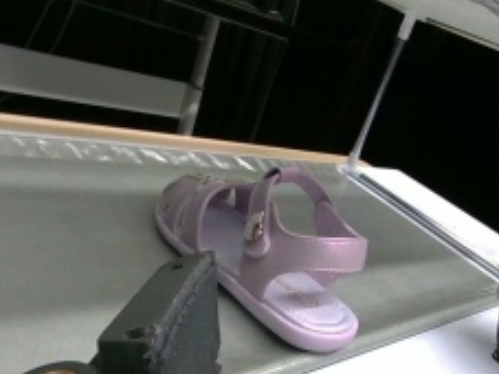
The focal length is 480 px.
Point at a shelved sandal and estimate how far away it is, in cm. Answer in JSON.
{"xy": [282, 267], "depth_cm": 24.2}
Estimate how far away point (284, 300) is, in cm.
25.9
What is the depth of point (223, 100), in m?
2.063
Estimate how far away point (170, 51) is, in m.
1.929
